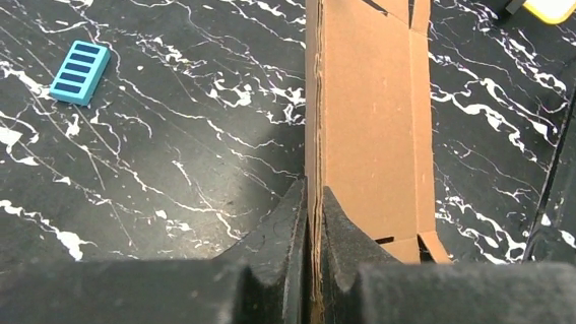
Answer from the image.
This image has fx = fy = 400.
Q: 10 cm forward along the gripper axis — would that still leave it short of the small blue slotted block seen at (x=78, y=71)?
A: Yes.
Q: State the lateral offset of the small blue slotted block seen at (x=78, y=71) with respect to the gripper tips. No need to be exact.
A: Left by 21 cm.
